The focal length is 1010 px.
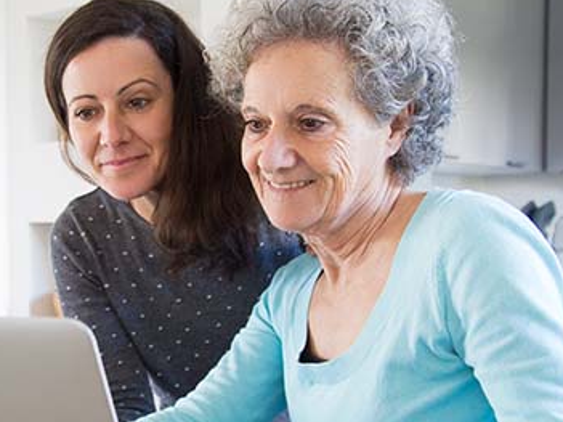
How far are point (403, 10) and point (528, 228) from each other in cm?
25

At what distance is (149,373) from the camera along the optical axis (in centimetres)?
152

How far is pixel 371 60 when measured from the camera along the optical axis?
101 cm

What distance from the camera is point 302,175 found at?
1007 millimetres

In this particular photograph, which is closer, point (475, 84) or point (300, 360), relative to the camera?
point (300, 360)

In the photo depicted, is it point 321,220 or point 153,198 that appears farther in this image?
point 153,198

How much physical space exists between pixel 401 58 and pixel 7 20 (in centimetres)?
186

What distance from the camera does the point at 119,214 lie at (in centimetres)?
153

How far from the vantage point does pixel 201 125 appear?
1439mm

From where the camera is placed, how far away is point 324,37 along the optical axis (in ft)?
3.31

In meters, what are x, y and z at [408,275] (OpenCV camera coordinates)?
(0.12, 0.06, 0.98)

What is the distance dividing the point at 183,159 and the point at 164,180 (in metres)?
0.04

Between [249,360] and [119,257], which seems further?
[119,257]

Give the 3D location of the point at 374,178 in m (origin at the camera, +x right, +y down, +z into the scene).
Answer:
(0.09, -0.03, 1.06)

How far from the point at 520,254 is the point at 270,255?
54 centimetres

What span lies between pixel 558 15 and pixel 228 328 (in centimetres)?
304

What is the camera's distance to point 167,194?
4.69 feet

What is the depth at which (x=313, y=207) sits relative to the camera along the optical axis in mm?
1015

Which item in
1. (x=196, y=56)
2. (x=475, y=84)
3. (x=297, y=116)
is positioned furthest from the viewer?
(x=475, y=84)

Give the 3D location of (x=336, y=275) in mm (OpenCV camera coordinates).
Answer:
(57, 70, 1105)

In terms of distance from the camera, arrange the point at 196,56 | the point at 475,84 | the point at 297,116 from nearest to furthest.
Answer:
the point at 297,116 → the point at 196,56 → the point at 475,84

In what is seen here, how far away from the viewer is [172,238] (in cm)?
143

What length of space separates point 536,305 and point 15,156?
199 cm
